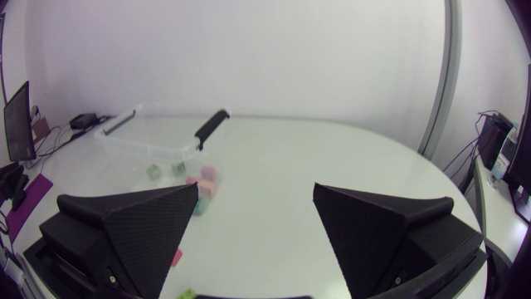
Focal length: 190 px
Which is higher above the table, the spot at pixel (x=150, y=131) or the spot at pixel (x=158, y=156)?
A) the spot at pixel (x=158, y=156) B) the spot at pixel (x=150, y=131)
A
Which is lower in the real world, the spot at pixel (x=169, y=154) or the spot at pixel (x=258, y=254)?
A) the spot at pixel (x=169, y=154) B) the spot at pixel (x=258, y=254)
B
